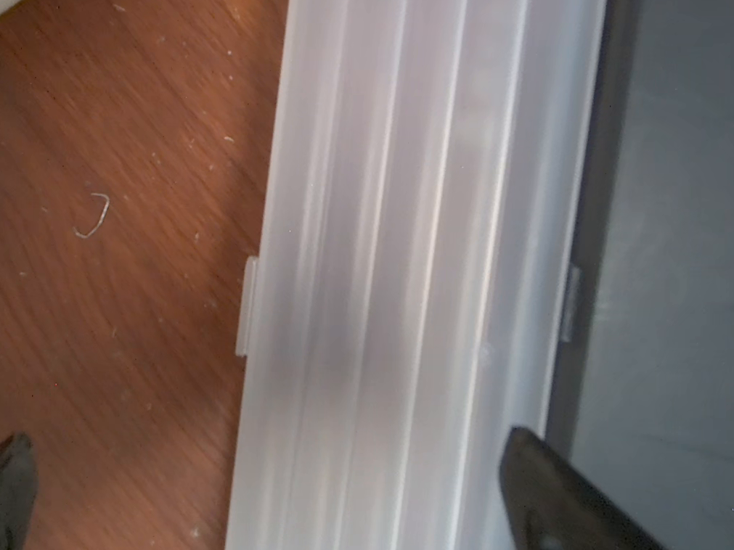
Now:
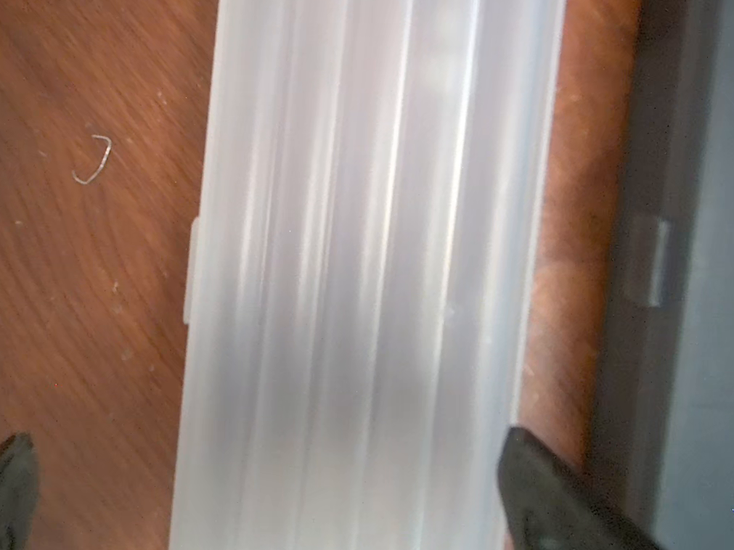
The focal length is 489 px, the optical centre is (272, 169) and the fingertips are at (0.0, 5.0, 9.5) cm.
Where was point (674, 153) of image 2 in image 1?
[588, 208]
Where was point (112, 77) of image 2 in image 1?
[109, 138]
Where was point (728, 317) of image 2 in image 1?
[626, 353]
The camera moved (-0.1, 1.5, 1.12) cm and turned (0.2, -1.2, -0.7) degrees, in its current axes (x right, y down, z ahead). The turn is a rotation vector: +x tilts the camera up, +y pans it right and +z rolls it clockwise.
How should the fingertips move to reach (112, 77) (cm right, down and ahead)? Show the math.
Match in image 1: (109, 138)
Lens distortion: small
Without the rotation = (109, 138) rotated by (-0.2, 1.2, 0.7) degrees = (121, 138)
Shift in y = 138 - 77 = 61 px
Pixels from centre = 138 - 169 = -31 px
Depth = (focal length · move down - pixels from centre · move ahead) / shift = (489 · 1.5 - (-31) · 1.12) / 61 = (733.5 - (-34.72)) / 61 = 768.22 / 61 = 12.6 cm
Right of the camera ≈ -4.1 cm
Down from the camera ≈ -2.2 cm
From the fingertips = (right, down, depth) - fingertips = (-4.1, -2.2, 12.6) - (0.0, 5.0, 9.5) = (-4.1, -7.2, 3.1) cm
Between the fingers? no
